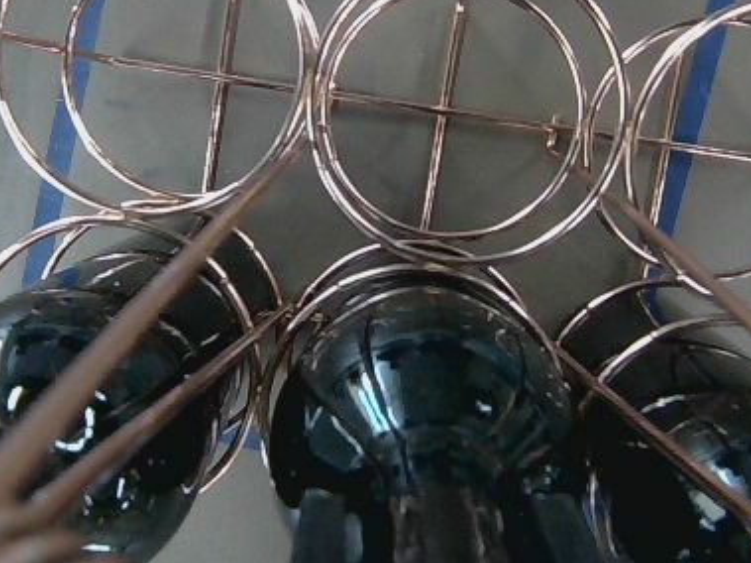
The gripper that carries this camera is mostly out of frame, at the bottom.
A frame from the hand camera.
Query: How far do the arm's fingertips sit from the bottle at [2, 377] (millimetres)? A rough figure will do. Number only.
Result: 107
